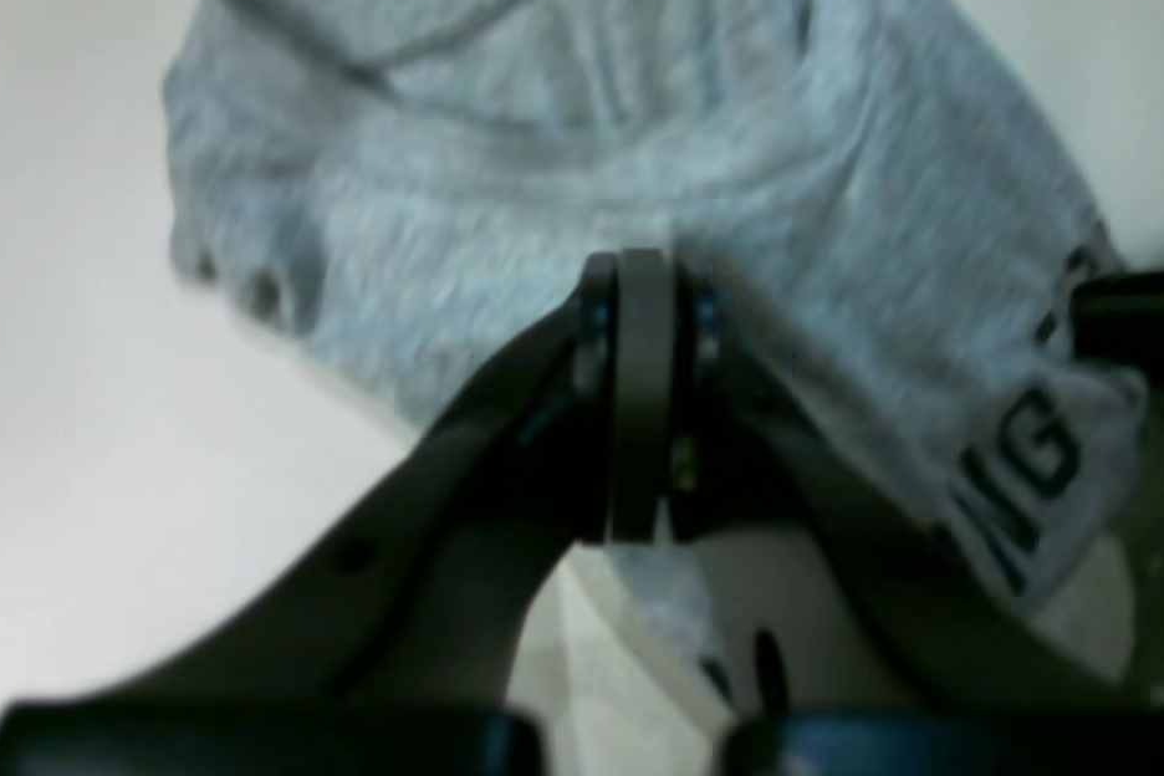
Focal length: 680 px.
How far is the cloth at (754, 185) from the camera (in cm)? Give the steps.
Physical span ≈ 25.4 cm
Opposite edges: (195, 13), (1073, 284)
Span in pixels = √((1073 - 195)² + (284 - 13)²) = 919 px
Distance from the camera = focal length · physical span / span in pixels = 680 · 25.4 / 919 = 18.8 cm
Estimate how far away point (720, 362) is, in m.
0.095
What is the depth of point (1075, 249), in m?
0.210
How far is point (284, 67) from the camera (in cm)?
16.8
